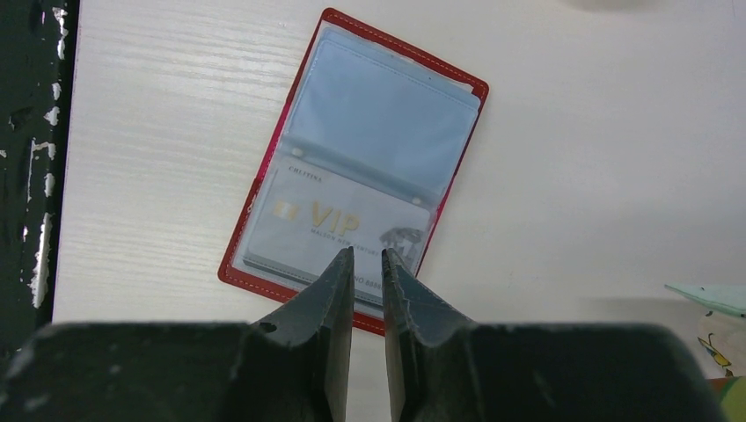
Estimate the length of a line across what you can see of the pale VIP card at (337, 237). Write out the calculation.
True size ≈ 9.3 cm
Endpoints: (253, 207), (415, 266)
Apparent size = √((415 − 253)² + (266 − 207)²) = 172 px
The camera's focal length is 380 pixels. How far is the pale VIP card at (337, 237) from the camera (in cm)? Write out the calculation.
Distance = focal length × true size ÷ apparent size = 380 × 9.3 ÷ 172 = 20.5 cm
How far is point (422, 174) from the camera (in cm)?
21.0
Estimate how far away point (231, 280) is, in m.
0.200
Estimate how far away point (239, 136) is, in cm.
20.2
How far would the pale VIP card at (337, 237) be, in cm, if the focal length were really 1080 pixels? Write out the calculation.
Distance = focal length × true size ÷ apparent size = 1080 × 9.3 ÷ 172 = 58.4 cm
